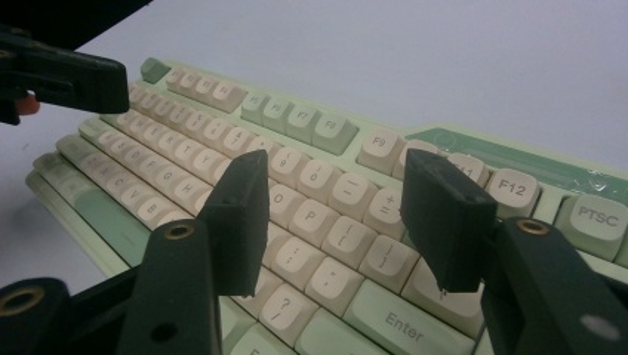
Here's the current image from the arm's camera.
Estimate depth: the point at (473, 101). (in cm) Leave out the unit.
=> 20.5
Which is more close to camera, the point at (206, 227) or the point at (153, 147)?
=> point at (206, 227)
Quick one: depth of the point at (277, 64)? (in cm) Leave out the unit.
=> 28.6
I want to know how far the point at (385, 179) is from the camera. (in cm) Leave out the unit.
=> 14.7
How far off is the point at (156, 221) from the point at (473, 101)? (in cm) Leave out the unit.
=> 20.0
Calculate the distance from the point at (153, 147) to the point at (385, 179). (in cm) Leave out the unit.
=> 15.0
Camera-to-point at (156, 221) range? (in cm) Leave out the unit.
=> 16.4
